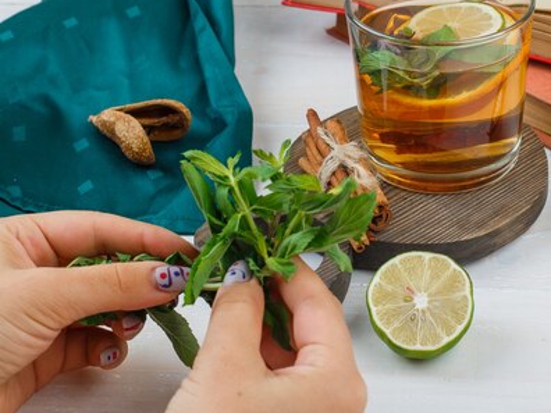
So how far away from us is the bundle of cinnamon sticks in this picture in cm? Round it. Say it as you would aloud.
Seventy-six centimetres

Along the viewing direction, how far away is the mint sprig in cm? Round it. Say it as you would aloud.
Sixty-four centimetres

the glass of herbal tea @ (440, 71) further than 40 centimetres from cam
Yes

